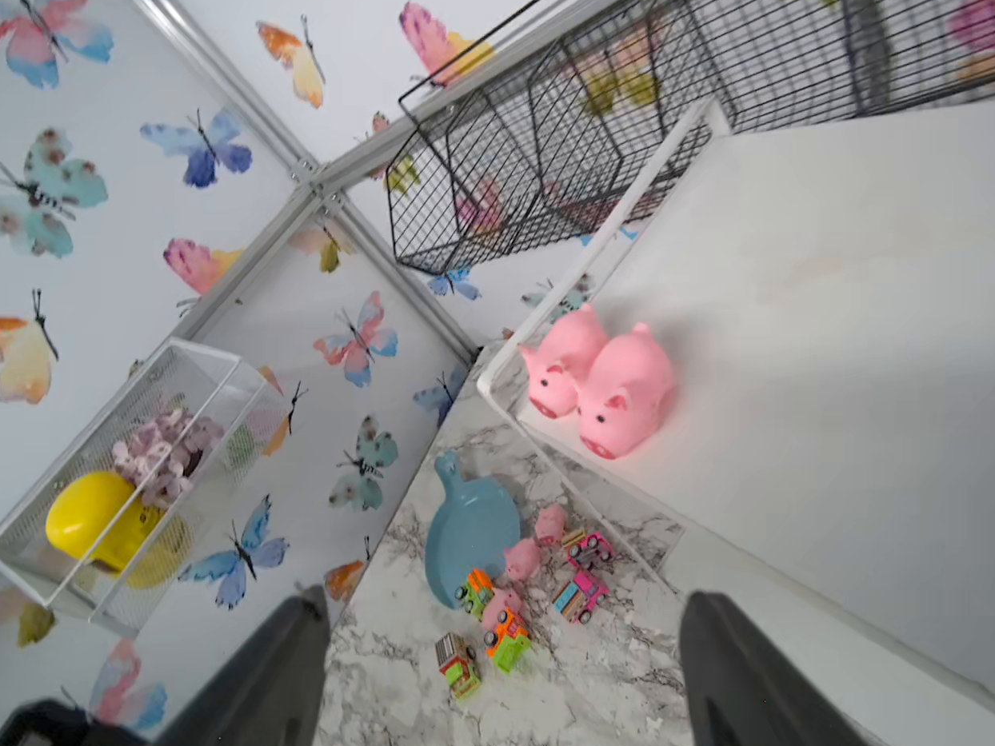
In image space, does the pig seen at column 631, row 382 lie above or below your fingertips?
Above.
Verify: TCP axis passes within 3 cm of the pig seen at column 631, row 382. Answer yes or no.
No.
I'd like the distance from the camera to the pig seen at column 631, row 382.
20.0 cm.
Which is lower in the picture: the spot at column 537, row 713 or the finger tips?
The spot at column 537, row 713.
